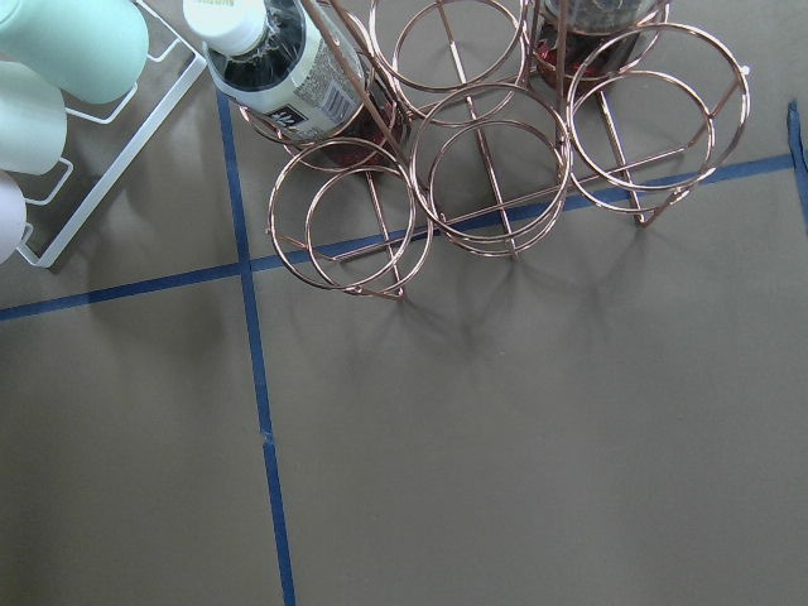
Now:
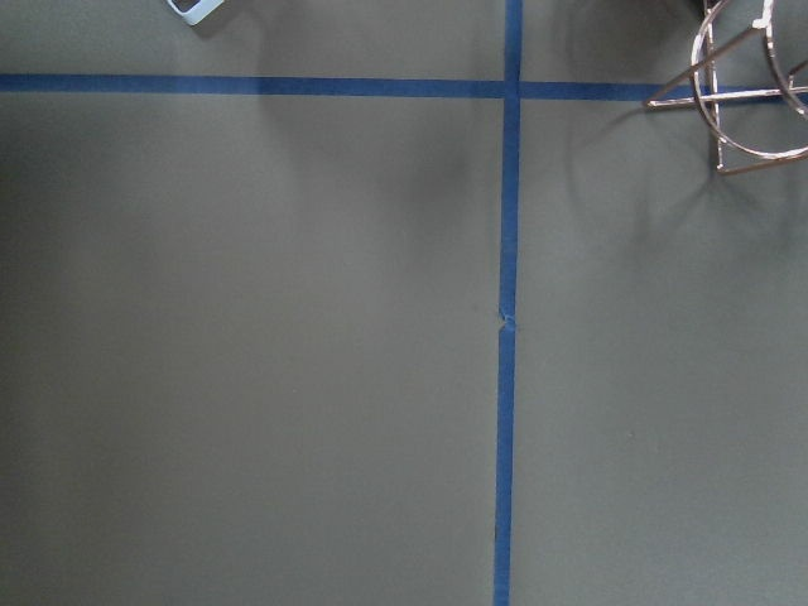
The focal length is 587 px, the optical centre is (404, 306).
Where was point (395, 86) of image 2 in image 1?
[170, 281]
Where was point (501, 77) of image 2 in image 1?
[237, 260]
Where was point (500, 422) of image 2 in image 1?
[275, 517]
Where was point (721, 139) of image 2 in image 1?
[398, 272]
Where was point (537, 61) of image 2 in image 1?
[258, 243]
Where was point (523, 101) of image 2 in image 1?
[254, 274]
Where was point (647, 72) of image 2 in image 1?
[335, 235]
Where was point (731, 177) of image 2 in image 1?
[413, 299]
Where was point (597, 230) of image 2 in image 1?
[321, 357]
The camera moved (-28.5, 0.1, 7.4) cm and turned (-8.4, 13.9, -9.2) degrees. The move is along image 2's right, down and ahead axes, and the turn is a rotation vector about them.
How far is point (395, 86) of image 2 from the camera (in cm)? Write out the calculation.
In image 1: (170, 281)
Lens distortion: small
With the camera's turn undone = (170, 281) rotated by (8.4, -13.9, 9.2) degrees = (-9, 127)
Shift in x = -9 - 395 = -404 px
Pixels from centre = -9 - 404 = -413 px
Depth = (focal length · move right - pixels from centre · move ahead) / shift = (587 · (-28.5) - (-413) · 7.4) / (-404) = (-16729.5 - (-3056.2)) / (-404) = -13673.3 / (-404) = 33.8 cm
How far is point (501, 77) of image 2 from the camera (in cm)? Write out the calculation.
In image 1: (237, 260)
Lens distortion: small
With the camera's turn undone = (237, 260) rotated by (8.4, -13.9, 9.2) degrees = (80, 119)
Shift in x = 80 - 501 = -421 px
Pixels from centre = 80 - 404 = -324 px
Depth = (focal length · move right - pixels from centre · move ahead) / shift = (587 · (-28.5) - (-324) · 7.4) / (-421) = (-16729.5 - (-2397.6)) / (-421) = -14331.9 / (-421) = 34.0 cm
